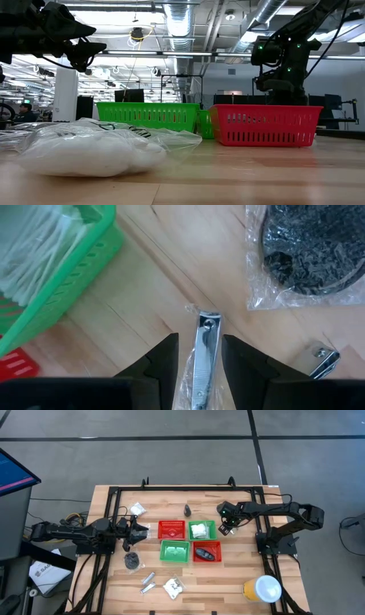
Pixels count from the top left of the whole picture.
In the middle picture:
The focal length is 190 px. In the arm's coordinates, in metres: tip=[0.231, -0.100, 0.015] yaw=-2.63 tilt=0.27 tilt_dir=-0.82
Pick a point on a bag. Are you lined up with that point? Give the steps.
Bag: at (311, 251)
Going straight down, the gripper lands at: (199, 330)
Error right in the image ≈ 0.071 m
Error up in the image ≈ 0.055 m
Image right, in the arm's axes = (cos(yaw), sin(yaw)) = (cos(-2.63), sin(-2.63)) = (-0.872, -0.490)
Image up, in the arm's axes = (-sin(yaw), cos(yaw)) = (0.490, -0.872)
Move = error right × image right + error up × image up = 0.071 × (-0.872, -0.490) + 0.055 × (0.490, -0.872) = (-0.035, -0.083) m
New position = tip + move = (0.231, -0.100) + (-0.035, -0.083) = (0.196, -0.183) m
Distance to move = √((-0.035)² + (-0.083)²) = 0.090 m
Lined up (within 0.02 m)? 0.090 ≥ 0.02, so no
